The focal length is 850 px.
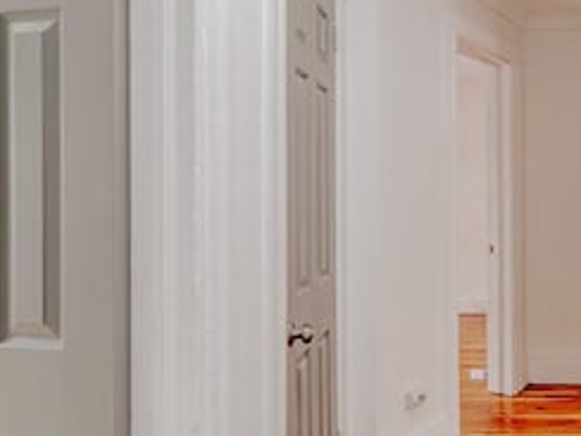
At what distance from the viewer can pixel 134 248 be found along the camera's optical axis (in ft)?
5.25

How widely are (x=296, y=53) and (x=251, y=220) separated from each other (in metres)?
0.70

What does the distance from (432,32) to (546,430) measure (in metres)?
2.13

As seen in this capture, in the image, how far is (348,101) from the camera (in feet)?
11.0

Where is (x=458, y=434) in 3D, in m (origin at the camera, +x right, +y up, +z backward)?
(0.84, -1.08, -4.21)

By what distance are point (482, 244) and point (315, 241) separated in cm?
580

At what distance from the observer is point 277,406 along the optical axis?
7.56 feet

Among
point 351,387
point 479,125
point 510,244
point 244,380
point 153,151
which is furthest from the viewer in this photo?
point 479,125

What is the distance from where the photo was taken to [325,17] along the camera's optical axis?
3.01 meters

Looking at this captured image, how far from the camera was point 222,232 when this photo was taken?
6.09 feet

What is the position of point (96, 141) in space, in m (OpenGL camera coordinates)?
(-0.33, 0.14, -1.57)

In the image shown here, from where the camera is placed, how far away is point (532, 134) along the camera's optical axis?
5175mm

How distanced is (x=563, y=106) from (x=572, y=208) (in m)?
0.65

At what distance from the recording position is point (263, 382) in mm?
2212

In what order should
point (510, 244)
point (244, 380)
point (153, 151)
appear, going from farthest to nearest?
point (510, 244) → point (244, 380) → point (153, 151)

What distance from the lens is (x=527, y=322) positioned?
17.1ft

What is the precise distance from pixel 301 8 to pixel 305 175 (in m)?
0.52

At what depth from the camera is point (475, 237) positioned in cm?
831

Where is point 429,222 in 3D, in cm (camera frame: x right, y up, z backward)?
(65, -2, -390)

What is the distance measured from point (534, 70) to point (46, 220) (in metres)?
4.16

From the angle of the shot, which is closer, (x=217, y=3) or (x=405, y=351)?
(x=217, y=3)

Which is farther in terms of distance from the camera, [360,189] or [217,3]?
[360,189]

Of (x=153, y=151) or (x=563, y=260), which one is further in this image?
(x=563, y=260)
